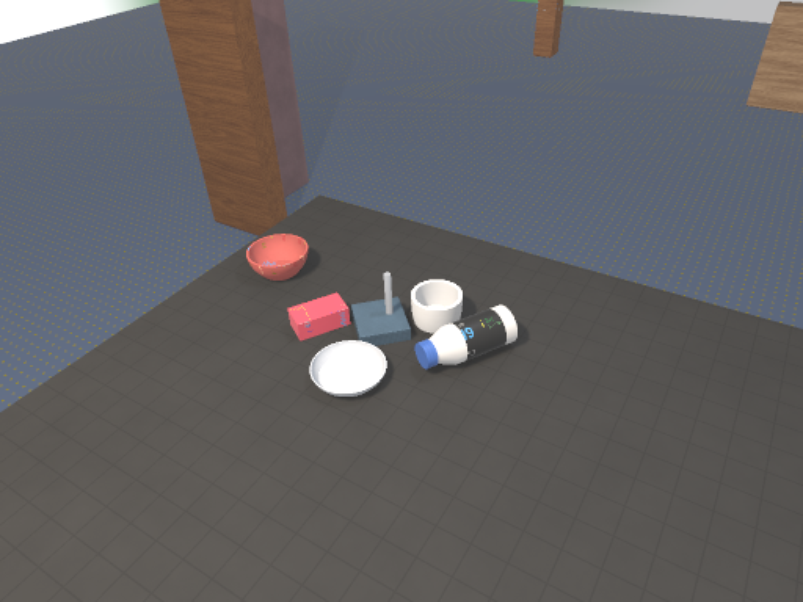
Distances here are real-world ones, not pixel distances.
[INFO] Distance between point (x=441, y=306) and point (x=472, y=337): 11.1 centimetres
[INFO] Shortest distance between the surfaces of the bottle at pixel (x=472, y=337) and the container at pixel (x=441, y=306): 1.8 centimetres
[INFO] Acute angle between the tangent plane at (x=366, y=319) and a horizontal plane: 1 deg
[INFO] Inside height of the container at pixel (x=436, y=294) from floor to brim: 3.4 centimetres
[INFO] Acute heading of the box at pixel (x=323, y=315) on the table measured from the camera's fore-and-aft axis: 64 deg
